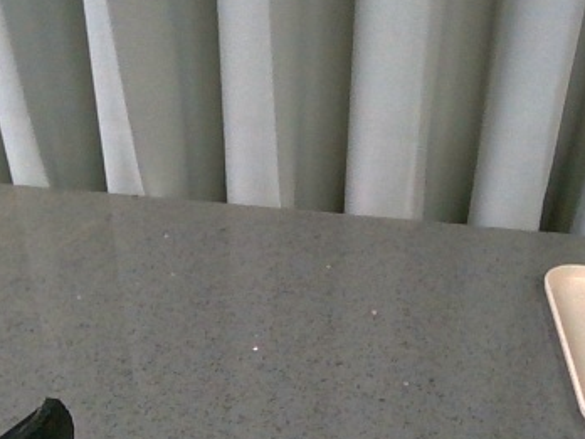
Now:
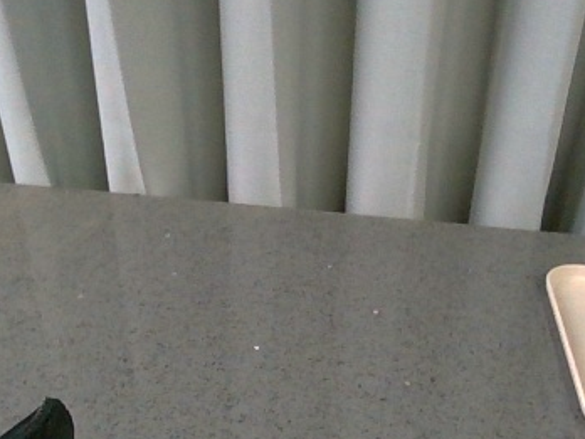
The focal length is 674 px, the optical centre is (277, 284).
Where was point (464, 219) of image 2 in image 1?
[463, 219]
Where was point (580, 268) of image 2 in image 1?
[579, 268]
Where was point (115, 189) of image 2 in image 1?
[113, 190]
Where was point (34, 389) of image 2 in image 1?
[32, 390]
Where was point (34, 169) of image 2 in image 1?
[32, 170]
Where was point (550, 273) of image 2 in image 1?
[549, 273]
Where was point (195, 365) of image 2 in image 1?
[194, 366]
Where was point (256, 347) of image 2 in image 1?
[255, 348]
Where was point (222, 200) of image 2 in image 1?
[221, 201]
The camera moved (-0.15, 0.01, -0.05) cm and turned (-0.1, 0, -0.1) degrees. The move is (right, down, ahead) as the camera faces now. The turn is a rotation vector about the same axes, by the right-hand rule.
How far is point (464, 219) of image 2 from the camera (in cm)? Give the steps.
Same point in image 1: (463, 219)
Lens distortion: small
With the camera's turn undone = (463, 219) rotated by (0.1, 0, 0.1) degrees = (463, 218)
Disparity in x = 463 - 464 = -1 px, too small to triangulate
Depth by eye: about 73.0 cm
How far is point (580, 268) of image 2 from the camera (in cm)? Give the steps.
Same point in image 1: (579, 268)
Lens distortion: small
With the camera's turn undone = (579, 268) rotated by (0.1, 0, 0.1) degrees = (579, 267)
Disparity in x = 579 - 580 = -1 px, too small to triangulate
Depth by eye: about 60.1 cm
